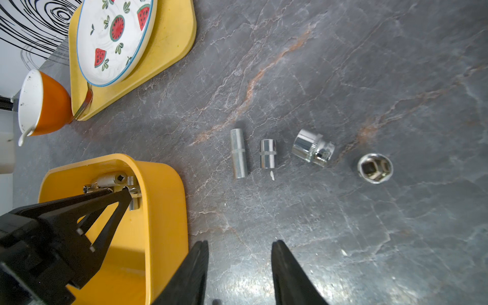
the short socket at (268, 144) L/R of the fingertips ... Right.
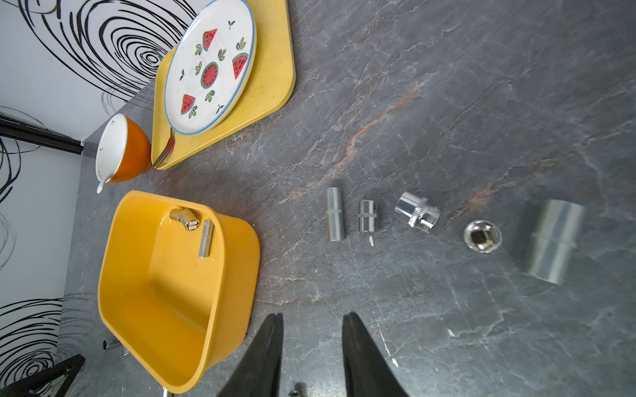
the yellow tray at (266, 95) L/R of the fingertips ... Left.
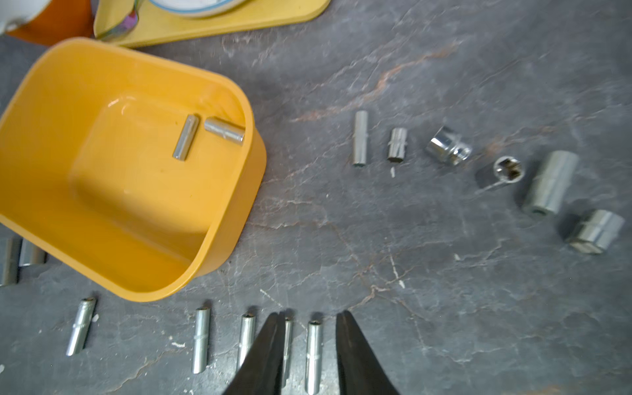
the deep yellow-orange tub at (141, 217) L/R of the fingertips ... Left.
